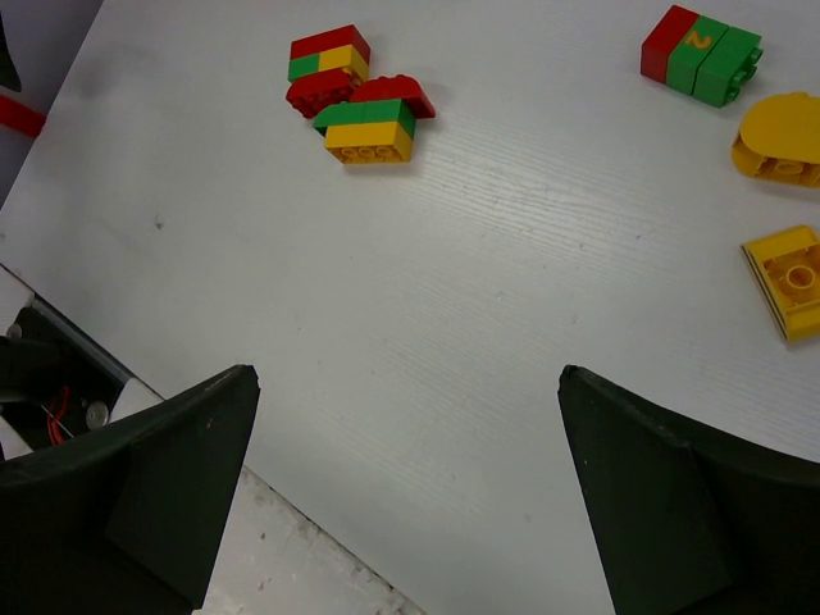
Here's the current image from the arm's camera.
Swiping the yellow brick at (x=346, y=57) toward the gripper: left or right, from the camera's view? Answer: right
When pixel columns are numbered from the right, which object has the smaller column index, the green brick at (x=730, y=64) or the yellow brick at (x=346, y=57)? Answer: the green brick
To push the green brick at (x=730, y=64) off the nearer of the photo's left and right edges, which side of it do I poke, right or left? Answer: left
